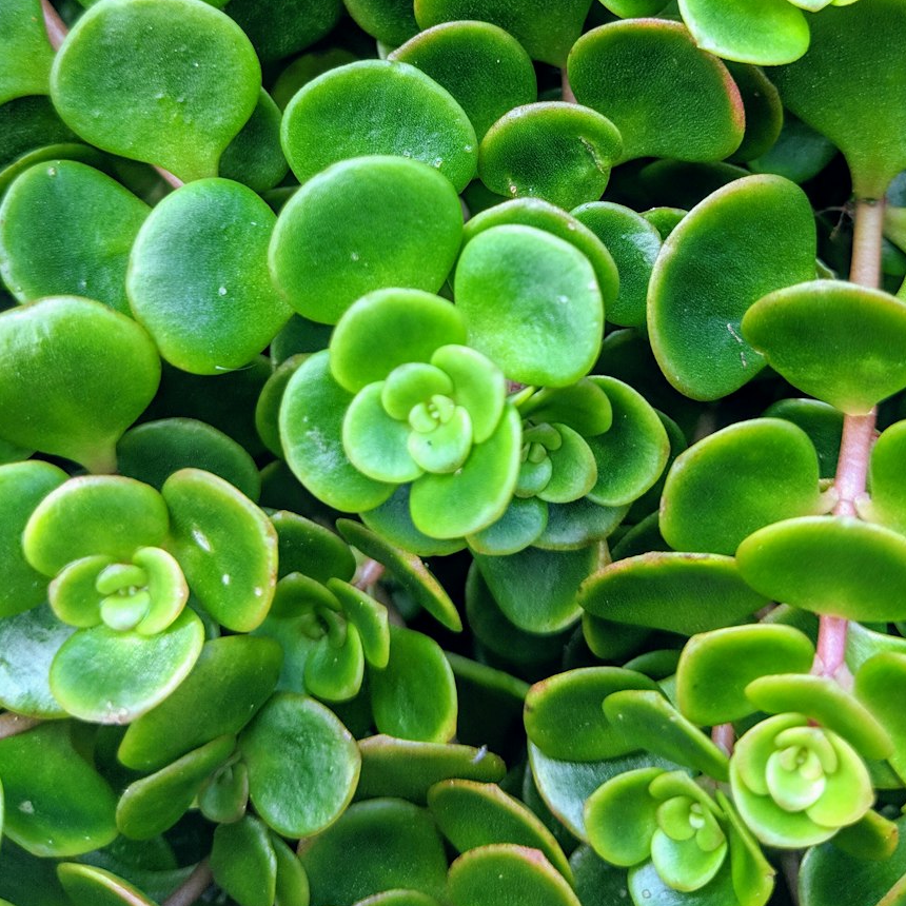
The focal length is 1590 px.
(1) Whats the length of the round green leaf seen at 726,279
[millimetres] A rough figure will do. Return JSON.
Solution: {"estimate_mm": 20}
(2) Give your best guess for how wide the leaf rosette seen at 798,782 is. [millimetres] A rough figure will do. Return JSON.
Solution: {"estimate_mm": 11}
